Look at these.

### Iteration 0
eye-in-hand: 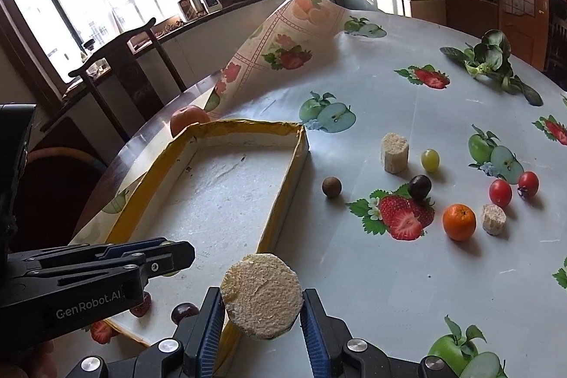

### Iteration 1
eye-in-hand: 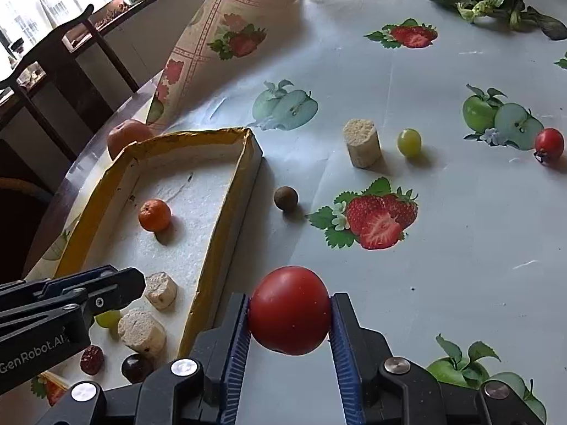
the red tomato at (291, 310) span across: 28 mm
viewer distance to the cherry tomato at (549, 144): 229 mm
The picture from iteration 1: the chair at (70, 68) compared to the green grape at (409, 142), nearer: the green grape
